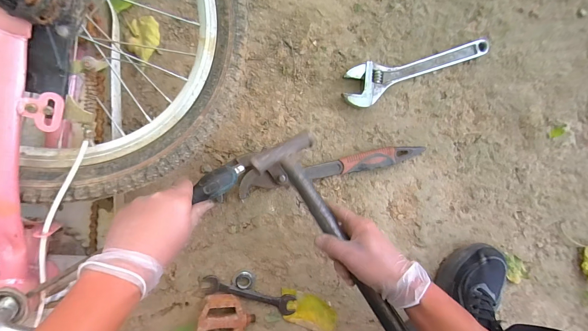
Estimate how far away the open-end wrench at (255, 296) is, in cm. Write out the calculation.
Edges: (202, 278), (293, 300)
Actual size across the view ≈ 15.8 cm
Size in pixels = √((293 − 202)² + (300 − 278)²) = 94 px
Focal length ≈ 280 px
Distance = focal length × actual size / size in pixels = 280 × 15.8 / 94 = 47.1 cm
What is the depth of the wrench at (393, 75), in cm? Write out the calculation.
Edges: (345, 101), (487, 38)
Actual size across the view ≈ 27.3 cm
Size in pixels = √((487 − 345)² + (101 − 38)²) = 155 px
Distance = focal length × actual size / size in pixels = 280 × 27.3 / 155 = 49.3 cm
